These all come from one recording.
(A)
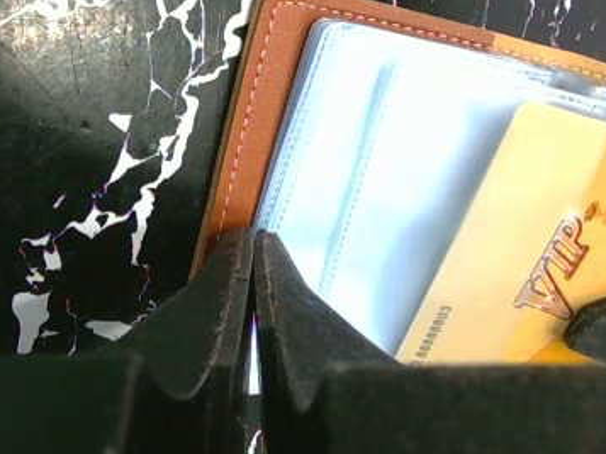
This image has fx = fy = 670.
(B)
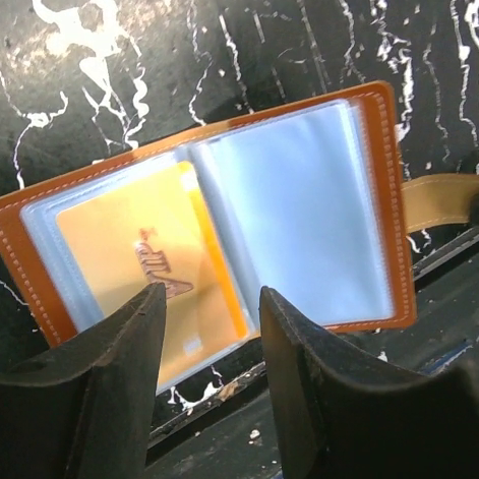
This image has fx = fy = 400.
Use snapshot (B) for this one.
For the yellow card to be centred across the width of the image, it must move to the right.
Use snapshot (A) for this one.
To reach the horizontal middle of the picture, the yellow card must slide left.
